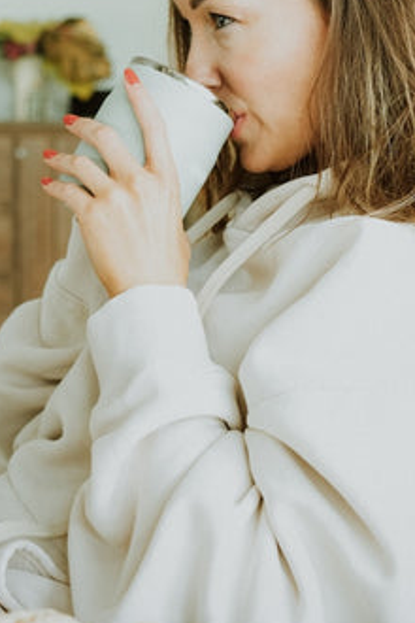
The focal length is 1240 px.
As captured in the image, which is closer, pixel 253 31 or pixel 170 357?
pixel 170 357

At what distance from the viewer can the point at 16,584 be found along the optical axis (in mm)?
1062

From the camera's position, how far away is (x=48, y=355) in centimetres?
131

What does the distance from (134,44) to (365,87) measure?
4766 mm

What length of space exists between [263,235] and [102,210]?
0.17m

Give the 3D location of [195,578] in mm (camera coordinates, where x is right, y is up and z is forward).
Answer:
(-9, -189, 888)

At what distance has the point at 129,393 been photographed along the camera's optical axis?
0.93m

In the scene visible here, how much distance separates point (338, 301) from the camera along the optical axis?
0.90m

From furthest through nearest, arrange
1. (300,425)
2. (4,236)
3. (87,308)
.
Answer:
(4,236) → (87,308) → (300,425)

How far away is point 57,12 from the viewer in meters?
5.61

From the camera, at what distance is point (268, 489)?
872 millimetres

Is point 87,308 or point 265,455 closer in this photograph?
point 265,455

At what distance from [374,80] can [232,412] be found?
1.17ft

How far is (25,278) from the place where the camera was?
17.1 ft

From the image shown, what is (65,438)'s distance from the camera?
1112mm

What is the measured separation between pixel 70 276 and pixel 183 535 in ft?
1.63

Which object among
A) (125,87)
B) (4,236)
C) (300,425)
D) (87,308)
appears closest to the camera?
(300,425)

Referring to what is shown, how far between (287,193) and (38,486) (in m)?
0.35

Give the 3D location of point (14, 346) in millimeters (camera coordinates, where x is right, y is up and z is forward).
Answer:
(-211, -38, 1354)

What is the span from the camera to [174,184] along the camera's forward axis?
3.43 ft

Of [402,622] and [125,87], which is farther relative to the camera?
[125,87]

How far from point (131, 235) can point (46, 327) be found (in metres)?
0.37

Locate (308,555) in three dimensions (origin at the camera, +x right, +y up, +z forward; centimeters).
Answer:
(7, -17, 86)
